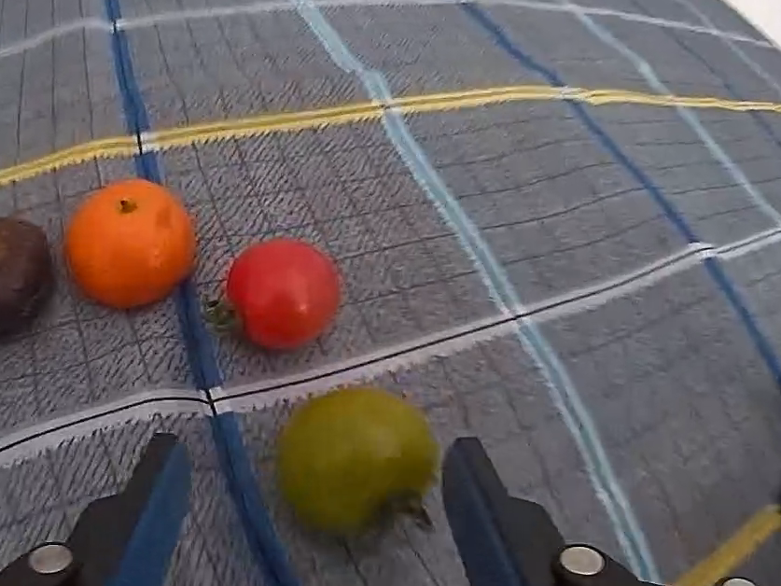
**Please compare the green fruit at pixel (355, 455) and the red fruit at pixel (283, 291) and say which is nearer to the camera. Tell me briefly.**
The green fruit, I think.

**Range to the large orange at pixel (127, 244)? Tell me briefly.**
Around 154 millimeters.

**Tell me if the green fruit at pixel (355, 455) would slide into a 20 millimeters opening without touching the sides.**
No.

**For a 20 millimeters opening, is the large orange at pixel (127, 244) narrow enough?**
No.

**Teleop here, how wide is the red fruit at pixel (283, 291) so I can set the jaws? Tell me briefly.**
About 31 millimeters across.

